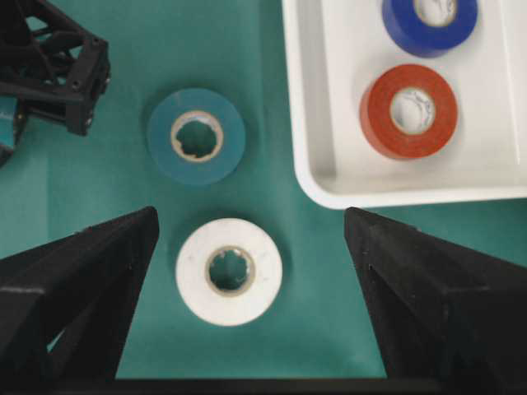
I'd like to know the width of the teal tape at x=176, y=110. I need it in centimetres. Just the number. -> 6.9
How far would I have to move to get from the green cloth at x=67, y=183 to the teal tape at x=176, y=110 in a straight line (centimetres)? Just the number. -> 9.3
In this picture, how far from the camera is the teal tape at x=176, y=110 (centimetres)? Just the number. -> 38.1
